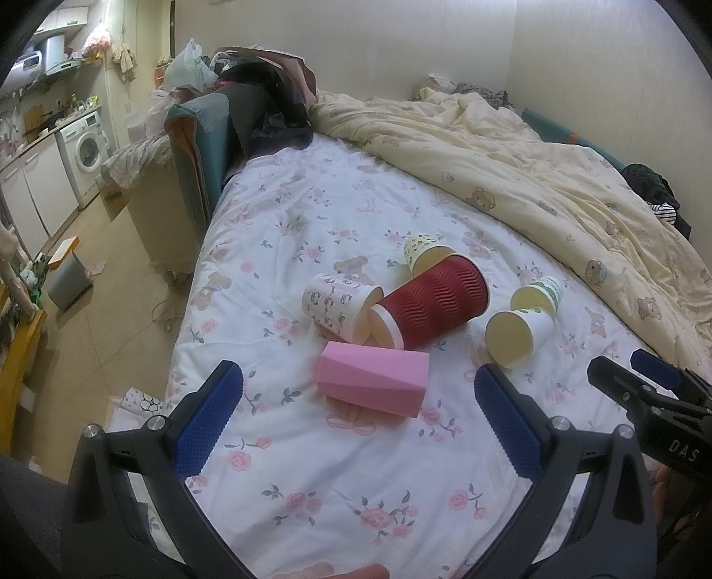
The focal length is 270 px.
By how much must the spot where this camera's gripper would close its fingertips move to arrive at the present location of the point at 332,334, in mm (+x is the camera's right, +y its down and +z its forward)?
(-28, 20, 177)

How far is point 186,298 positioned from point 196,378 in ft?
2.70

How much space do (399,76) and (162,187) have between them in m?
1.35

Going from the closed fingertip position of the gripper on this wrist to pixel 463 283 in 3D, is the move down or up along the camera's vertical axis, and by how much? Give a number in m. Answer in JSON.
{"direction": "up", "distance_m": 0.037}

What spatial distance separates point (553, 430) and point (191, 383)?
0.947 ft

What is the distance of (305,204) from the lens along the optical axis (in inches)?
19.25

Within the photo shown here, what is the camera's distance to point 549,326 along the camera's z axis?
0.28 metres

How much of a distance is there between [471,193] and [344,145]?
437 millimetres

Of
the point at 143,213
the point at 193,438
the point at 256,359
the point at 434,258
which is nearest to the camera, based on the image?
the point at 193,438

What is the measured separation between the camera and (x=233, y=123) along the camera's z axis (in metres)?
0.49

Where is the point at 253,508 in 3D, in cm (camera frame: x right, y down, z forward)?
(-8.3, 17.9, 15.4)

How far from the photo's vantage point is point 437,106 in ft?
3.47

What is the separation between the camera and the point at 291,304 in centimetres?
33.3

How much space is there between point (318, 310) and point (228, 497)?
206 mm

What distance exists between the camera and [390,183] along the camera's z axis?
587 mm

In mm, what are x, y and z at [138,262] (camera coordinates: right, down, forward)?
(-1050, -110, 1002)

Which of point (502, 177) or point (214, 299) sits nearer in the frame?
point (214, 299)

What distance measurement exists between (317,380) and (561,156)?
1025 millimetres

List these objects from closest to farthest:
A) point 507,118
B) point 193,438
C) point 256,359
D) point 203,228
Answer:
point 193,438, point 256,359, point 203,228, point 507,118

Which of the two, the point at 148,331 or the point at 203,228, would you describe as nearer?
the point at 203,228

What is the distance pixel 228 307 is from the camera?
29.9 centimetres

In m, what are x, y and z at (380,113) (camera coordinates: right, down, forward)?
(0.072, -0.548, 0.746)

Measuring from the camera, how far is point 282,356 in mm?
280

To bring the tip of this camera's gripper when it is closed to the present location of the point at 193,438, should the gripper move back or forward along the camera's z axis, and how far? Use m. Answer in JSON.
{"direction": "back", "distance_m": 0.065}

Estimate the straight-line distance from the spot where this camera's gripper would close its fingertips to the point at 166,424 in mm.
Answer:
91

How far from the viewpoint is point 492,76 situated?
120.3cm

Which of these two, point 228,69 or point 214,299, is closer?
point 214,299
